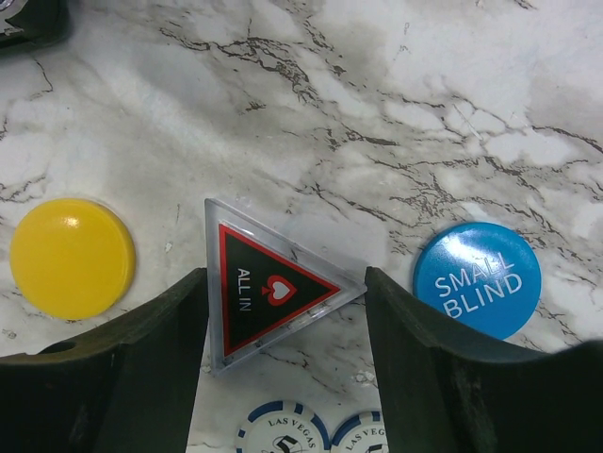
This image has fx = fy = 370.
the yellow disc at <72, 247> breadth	5 centimeters.
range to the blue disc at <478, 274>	15 centimeters.
